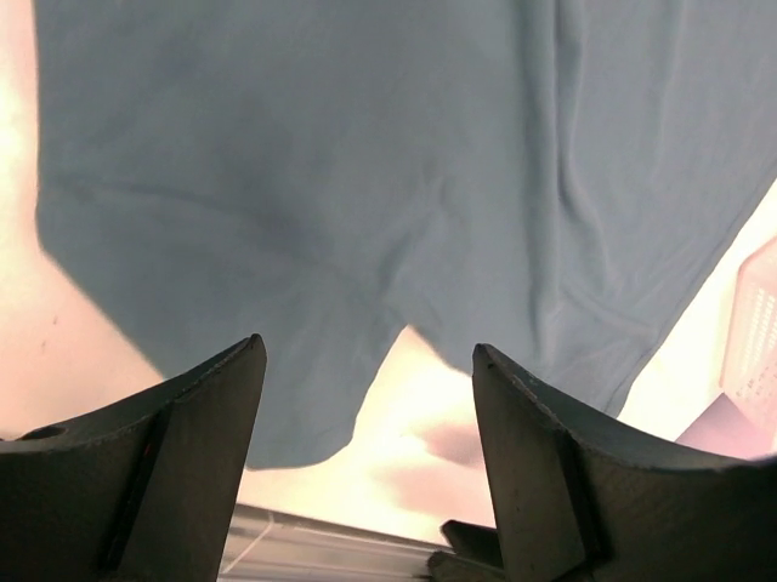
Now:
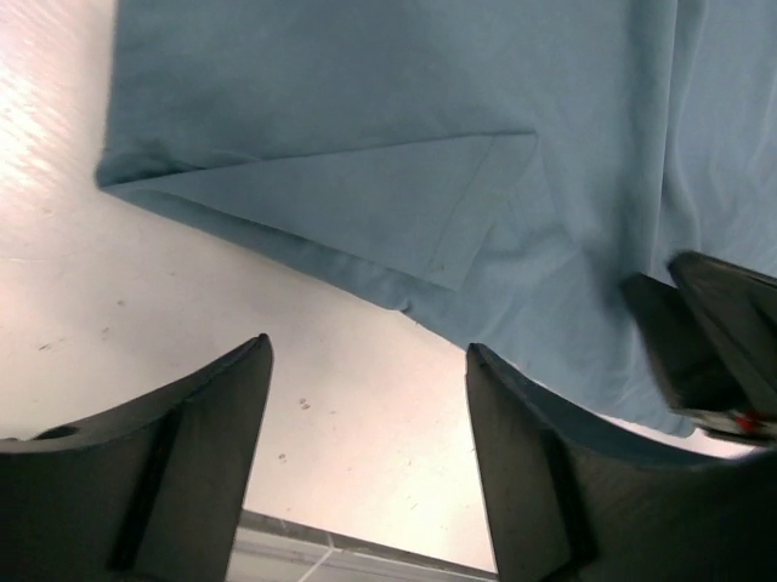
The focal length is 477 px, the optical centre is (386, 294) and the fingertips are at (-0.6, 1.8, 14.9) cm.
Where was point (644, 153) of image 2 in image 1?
[538, 172]
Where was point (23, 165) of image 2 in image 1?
out of view
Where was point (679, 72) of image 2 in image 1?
[564, 108]
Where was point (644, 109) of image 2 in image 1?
[536, 134]
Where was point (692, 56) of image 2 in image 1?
[575, 92]
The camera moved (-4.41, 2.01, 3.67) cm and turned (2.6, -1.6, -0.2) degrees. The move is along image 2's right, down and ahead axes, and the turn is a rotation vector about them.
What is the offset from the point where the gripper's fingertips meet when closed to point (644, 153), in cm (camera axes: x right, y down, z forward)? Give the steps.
Match in image 1: (538, 172)
Lens distortion: small
Without the rotation = (538, 172) rotated by (-2.6, 1.6, 0.2) degrees = (552, 194)
Parallax in x = 552 − 644 = -92 px
Pixels from centre = 552 − 386 = 166 px
Depth = (focal length × move right − pixels from centre × move ahead) ÷ parallax = (477 × (-4.41) − 166 × 3.67) ÷ (-92) = (-2103.57 − 609.22) ÷ (-92) = -2712.79 ÷ (-92) = 29.5 cm
Right of the camera ≈ 16.1 cm
Down from the camera ≈ -8.8 cm
From the fingertips = (right, down, depth) − fingertips = (16.1, -8.8, 29.5) − (-0.6, 1.8, 14.9) = (16.7, -10.6, 14.6) cm
Between the fingers? no
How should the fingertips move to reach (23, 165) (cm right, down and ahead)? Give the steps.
Match in image 1: out of view, so can't triangulate
Depth by eye ≈ 17.4 cm
Right of the camera ≈ -13.4 cm
Down from the camera ≈ -4.8 cm
From the fingertips = (right, down, depth) − fingertips = (-13.4, -4.8, 17.4) − (-0.6, 1.8, 14.9) = (-12.8, -6.6, 2.5) cm
Between the fingers? no
